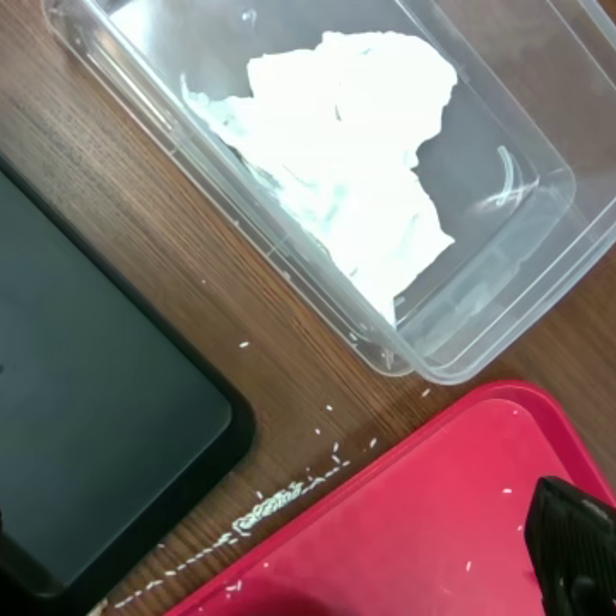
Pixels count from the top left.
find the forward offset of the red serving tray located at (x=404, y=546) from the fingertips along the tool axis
187 mm.
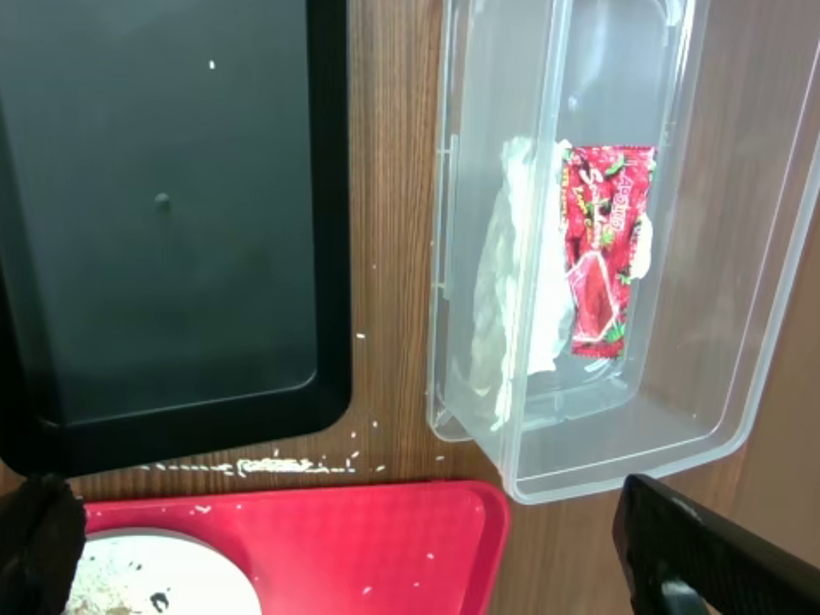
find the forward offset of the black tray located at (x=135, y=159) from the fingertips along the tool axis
220 mm.
